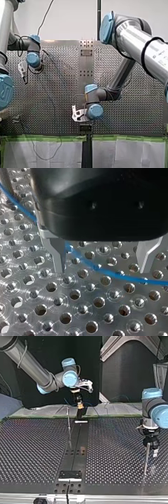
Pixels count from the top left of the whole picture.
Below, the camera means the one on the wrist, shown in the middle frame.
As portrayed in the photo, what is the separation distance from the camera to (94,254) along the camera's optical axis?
194 millimetres

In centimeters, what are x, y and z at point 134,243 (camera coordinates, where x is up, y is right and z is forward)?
(0.8, 4.7, 20.1)

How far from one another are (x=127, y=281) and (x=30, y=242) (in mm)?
95

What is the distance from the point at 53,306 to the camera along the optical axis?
0.166 metres

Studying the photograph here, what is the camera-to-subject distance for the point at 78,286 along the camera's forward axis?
17.5cm

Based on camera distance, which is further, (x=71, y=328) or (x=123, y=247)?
(x=123, y=247)

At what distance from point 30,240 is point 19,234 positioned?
1.3 cm

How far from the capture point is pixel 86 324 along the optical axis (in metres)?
0.159

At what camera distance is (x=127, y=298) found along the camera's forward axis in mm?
170

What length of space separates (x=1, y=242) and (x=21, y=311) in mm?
71

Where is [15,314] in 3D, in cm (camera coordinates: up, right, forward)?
(-4.7, -5.1, 16.1)

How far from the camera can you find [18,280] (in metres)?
0.178

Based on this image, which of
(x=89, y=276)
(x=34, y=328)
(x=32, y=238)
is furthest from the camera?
(x=32, y=238)

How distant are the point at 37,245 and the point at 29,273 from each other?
0.029m

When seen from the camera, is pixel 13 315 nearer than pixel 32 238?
Yes

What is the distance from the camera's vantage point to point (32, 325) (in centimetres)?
15.7

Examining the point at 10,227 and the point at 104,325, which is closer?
the point at 104,325

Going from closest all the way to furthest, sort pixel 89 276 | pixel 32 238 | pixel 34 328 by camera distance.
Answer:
pixel 34 328
pixel 89 276
pixel 32 238

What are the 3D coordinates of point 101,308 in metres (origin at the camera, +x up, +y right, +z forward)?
(-0.043, 0.014, 0.166)

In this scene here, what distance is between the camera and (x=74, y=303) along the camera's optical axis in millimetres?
167

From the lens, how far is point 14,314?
16.2cm

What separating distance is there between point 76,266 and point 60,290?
0.026 metres
